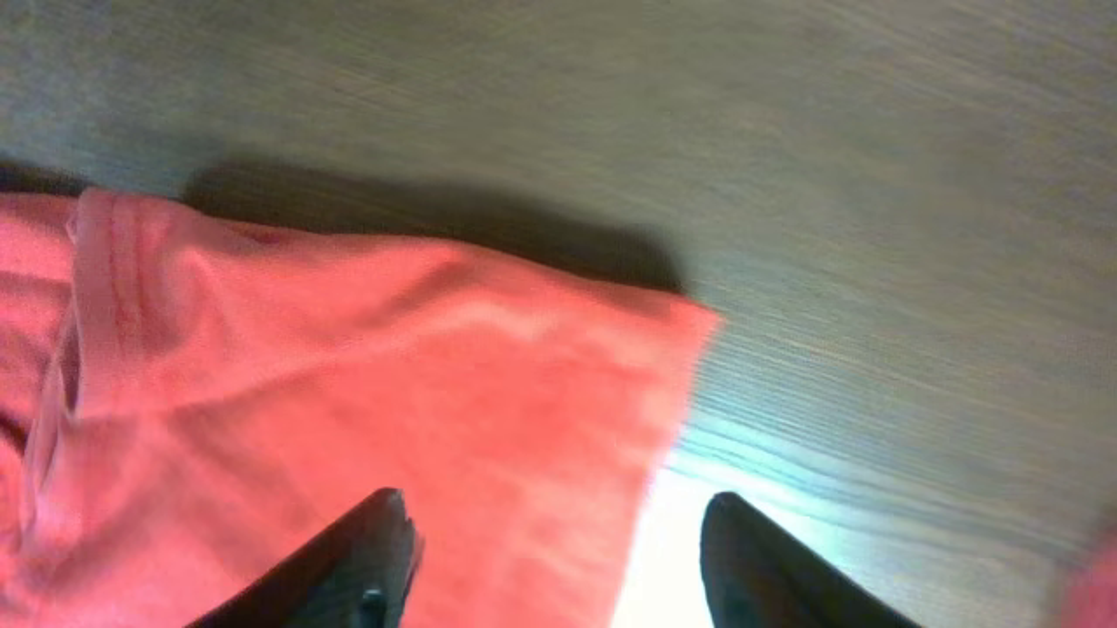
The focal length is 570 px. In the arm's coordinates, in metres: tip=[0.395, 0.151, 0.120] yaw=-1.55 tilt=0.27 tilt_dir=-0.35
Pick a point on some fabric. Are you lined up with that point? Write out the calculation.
Fabric: at (262, 372)
Spot straight below the gripper: (524, 356)
Error right in the image ≈ -0.091 m
Error up in the image ≈ -0.005 m
Image right, in the arm's axes = (cos(yaw), sin(yaw)) = (cos(-1.55), sin(-1.55)) = (0.021, -1.000)
Image up, in the arm's axes = (-sin(yaw), cos(yaw)) = (1.000, 0.021)
Move = error right · image right + error up · image up = -0.091 · (0.021, -1.000) + (-0.005) · (1.000, 0.021) = (-0.007, 0.091) m
Target = tip + move = (0.395, 0.151) + (-0.007, 0.091) = (0.388, 0.242) m
Length of the move = √((-0.007)² + 0.091²) = 0.091 m
Lined up (within 0.02 m)? 0.091 ≥ 0.02, so no
